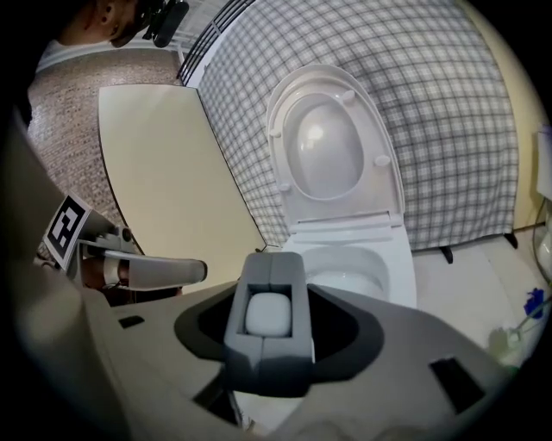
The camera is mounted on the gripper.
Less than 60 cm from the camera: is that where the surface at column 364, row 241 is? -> yes
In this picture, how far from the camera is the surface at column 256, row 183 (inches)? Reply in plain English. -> The depth of the surface at column 256, row 183 is 37.5 in.
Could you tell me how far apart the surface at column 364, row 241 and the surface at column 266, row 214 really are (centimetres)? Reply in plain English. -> The Euclidean distance from the surface at column 364, row 241 to the surface at column 266, row 214 measures 82.2 cm.
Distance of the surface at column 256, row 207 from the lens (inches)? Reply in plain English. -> The camera is separated from the surface at column 256, row 207 by 43.6 in.
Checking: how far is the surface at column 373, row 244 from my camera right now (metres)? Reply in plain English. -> From the lens, the surface at column 373, row 244 is about 0.280 m away.
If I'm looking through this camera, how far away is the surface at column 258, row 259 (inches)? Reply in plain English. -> The camera is separated from the surface at column 258, row 259 by 3.8 in.
